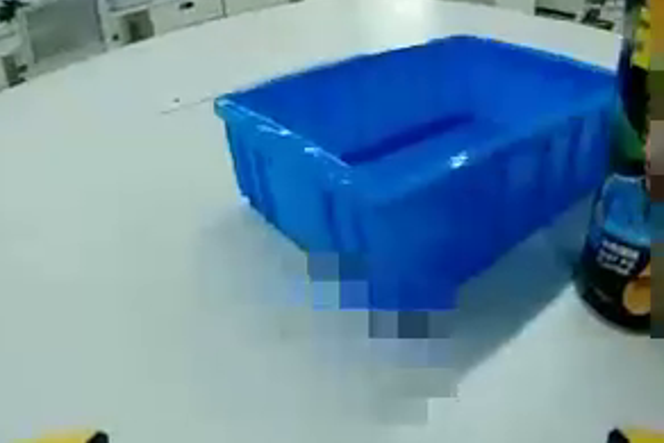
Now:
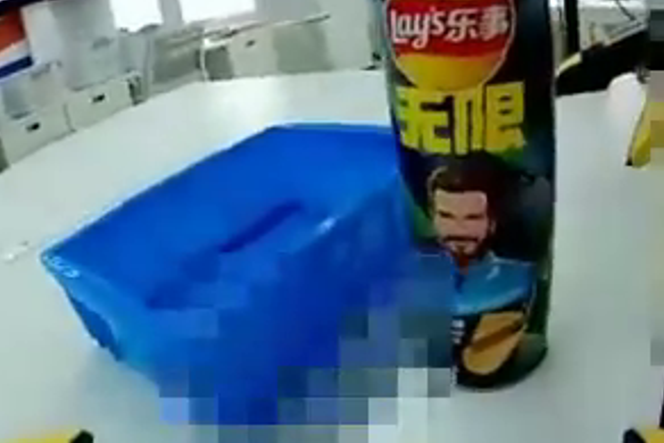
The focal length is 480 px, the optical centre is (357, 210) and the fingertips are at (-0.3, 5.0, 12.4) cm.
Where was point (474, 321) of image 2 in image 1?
[647, 256]
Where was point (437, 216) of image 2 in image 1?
[648, 142]
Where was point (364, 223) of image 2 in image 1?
[553, 144]
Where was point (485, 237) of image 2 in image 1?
out of view
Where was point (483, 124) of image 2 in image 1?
out of view
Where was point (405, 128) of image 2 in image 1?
[640, 49]
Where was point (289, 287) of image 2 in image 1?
[483, 178]
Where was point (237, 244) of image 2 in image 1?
[400, 141]
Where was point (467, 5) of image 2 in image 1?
out of view
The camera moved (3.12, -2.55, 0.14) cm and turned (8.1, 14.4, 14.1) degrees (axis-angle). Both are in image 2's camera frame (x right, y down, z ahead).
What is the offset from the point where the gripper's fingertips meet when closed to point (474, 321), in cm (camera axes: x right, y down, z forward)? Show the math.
Match in image 1: (647, 256)
Lens distortion: too large to triangulate
Depth by eye ~ 19.9 cm
Right of the camera ~ 5.0 cm
Down from the camera ~ 4.8 cm
Offset = (right, down, depth) - fingertips = (5.0, 4.8, 19.9) - (-0.3, 5.0, 12.4) = (5.3, -0.2, 7.5) cm
Is that point where the fingertips would close? no
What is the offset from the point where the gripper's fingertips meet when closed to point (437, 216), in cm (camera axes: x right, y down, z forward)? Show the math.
Match in image 1: (648, 142)
Lens distortion: too large to triangulate
Depth by eye ~ 18.4 cm
Right of the camera = (x - centre x) * depth / focal length = (437 - 357) * 18.4 / 480 = 3.1 cm
Down from the camera = (y - centre y) * depth / focal length = (216 - 210) * 18.4 / 480 = 0.2 cm
Offset = (right, down, depth) - fingertips = (3.1, 0.2, 18.4) - (-0.3, 5.0, 12.4) = (3.4, -4.8, 6.0) cm
Is that point where the fingertips would close? no
